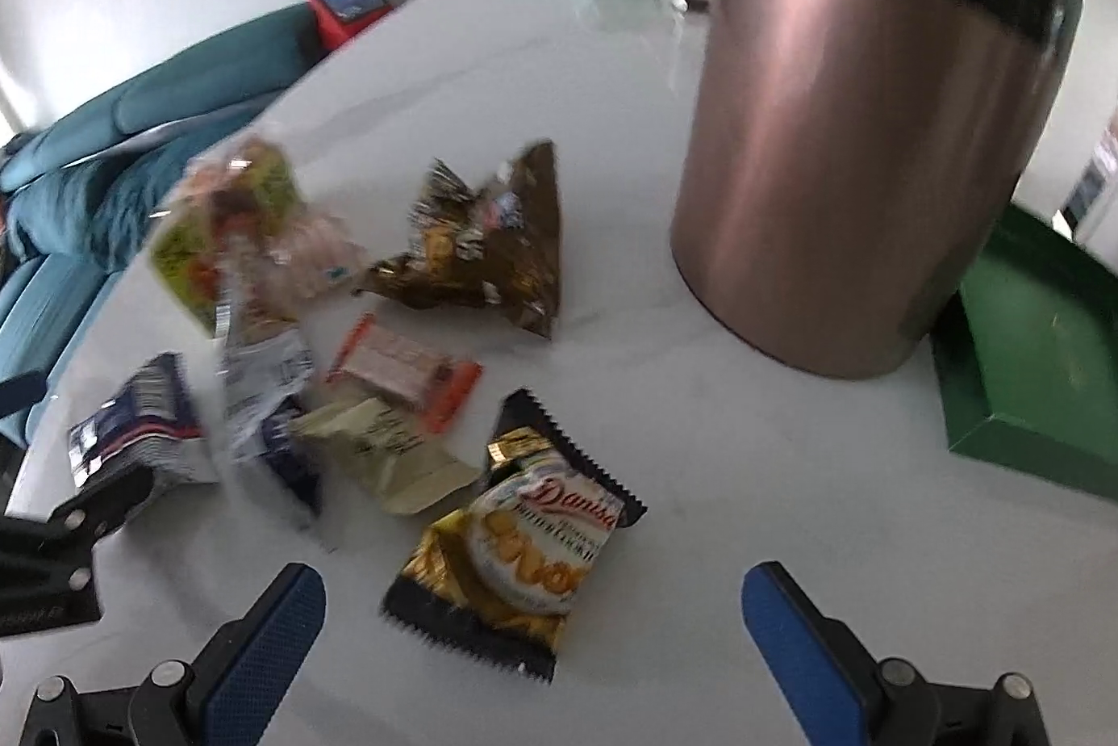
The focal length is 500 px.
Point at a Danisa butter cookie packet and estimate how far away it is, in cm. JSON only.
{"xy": [492, 579], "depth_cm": 13.5}
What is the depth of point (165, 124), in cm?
80.1
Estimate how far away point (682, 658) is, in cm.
14.6
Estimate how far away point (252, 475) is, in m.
0.16
